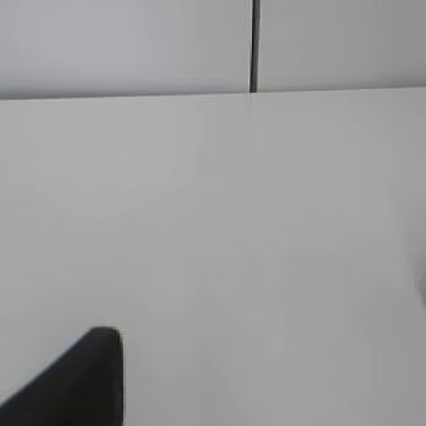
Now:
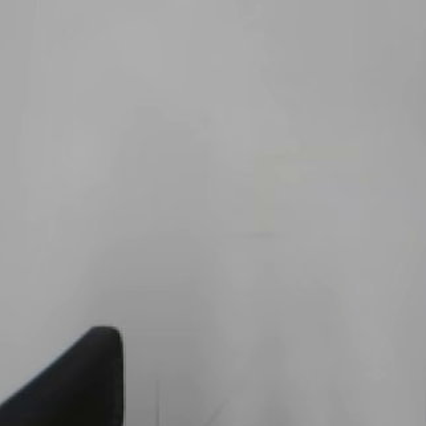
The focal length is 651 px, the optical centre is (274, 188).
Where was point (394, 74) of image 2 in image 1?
[319, 267]
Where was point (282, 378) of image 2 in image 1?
out of view
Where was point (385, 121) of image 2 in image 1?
[311, 314]
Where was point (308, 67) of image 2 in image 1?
[236, 260]
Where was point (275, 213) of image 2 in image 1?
[200, 416]
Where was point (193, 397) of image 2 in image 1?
out of view
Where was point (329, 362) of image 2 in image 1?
out of view
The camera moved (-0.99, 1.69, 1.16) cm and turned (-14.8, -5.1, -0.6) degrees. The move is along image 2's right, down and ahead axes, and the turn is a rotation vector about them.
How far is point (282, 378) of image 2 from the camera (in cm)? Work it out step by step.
Match in image 1: out of view, so can't triangulate
Depth ≈ 35.1 cm
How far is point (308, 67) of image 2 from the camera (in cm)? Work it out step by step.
Match in image 1: (236, 260)
Lens distortion: small
With the camera's turn undone = (236, 260) rotated by (14.8, 5.1, 0.6) degrees = (294, 91)
Shift in y = 91 - 67 = 24 px
Pixels from centre = 91 - 188 = -97 px
Depth = (focal length · move down - pixels from centre · move ahead) / shift = (651 · 1.69 - (-97) · 1.16) / 24 = (1100.19 - (-112.52)) / 24 = 1212.71 / 24 = 50.5 cm
